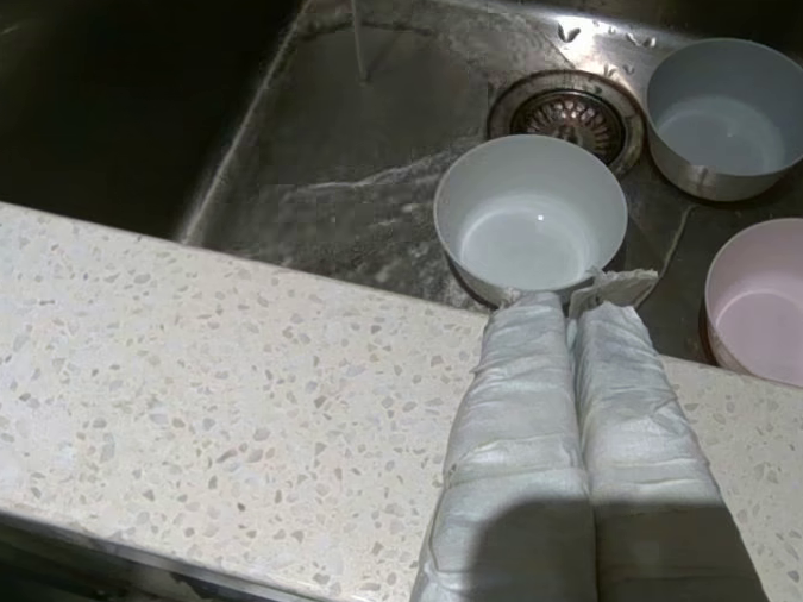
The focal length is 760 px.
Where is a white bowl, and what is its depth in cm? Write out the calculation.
Position in the image: (527, 194)
Edge pixels: (437, 230), (625, 202)
Apparent size = sqrt((625 - 437)**2 + (230 - 202)**2) = 190 px
True size ~ 12.7 cm
Depth = focal length * true size / apparent size = 760 * 12.7 / 190 = 50.8 cm
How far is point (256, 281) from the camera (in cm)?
24.1
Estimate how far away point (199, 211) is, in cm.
54.7
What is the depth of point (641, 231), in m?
0.550
